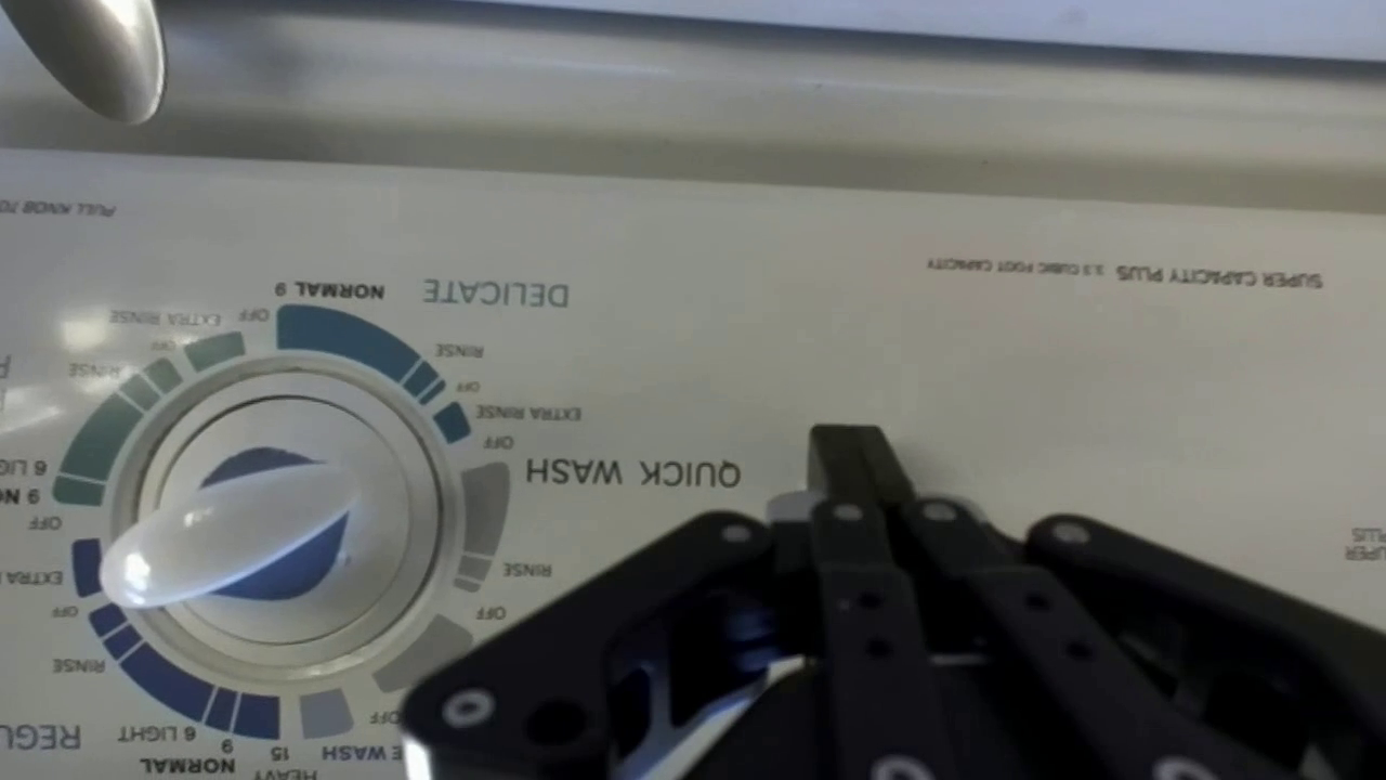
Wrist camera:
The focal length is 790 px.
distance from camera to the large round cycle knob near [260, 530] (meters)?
0.141

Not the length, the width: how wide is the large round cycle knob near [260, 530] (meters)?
0.064

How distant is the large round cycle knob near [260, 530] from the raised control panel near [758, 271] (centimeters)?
11.4

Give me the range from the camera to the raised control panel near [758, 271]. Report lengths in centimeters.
18.4

